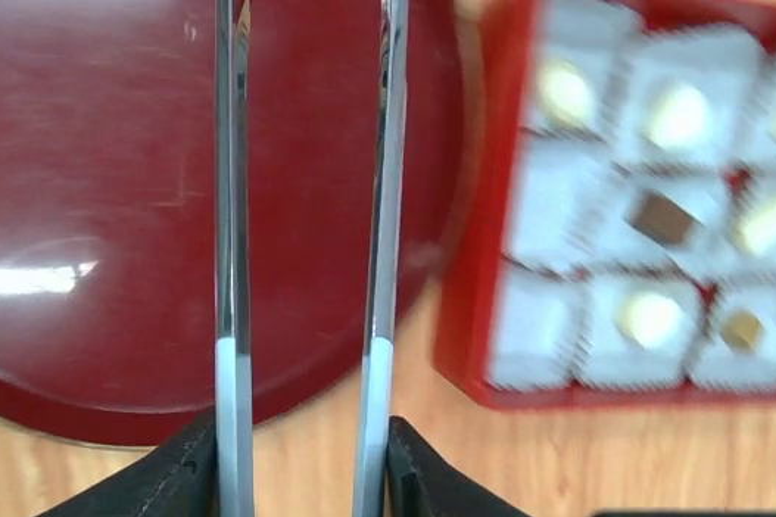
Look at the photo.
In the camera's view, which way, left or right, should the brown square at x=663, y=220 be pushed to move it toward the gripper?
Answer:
left
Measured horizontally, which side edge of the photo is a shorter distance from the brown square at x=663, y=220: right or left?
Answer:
right
